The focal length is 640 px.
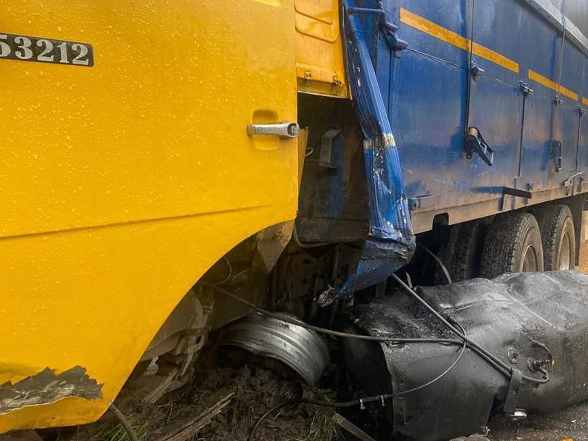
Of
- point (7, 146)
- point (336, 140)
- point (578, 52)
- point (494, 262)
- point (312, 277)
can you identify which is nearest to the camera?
point (7, 146)

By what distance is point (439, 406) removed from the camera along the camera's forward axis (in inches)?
113

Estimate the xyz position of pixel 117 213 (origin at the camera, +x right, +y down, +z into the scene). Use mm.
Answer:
(-417, -15, 1544)

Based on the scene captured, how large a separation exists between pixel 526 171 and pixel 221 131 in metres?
3.91

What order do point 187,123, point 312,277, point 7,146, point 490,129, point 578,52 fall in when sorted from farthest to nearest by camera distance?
point 578,52 → point 490,129 → point 312,277 → point 187,123 → point 7,146

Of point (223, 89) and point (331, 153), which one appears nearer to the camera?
point (223, 89)

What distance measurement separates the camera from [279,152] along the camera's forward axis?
2.01 metres

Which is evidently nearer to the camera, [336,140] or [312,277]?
[336,140]

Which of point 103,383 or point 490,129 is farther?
point 490,129

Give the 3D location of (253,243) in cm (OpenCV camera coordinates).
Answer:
(-14, 8, 218)

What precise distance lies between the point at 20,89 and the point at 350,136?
1.69m

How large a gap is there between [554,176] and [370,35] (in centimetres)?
382

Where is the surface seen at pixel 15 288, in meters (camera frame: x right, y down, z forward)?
(-0.59, 0.14, 1.38)

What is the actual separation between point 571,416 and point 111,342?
10.2 feet

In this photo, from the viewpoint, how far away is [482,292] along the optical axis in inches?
137

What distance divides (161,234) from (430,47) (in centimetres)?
218

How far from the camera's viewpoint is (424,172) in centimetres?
334

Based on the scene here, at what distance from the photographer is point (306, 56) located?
2.47m

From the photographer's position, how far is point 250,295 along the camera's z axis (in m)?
2.97

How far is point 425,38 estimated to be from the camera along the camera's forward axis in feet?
10.7

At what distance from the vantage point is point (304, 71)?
2.41 m

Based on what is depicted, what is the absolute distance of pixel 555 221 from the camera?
6659mm

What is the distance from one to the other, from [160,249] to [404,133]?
1796 mm
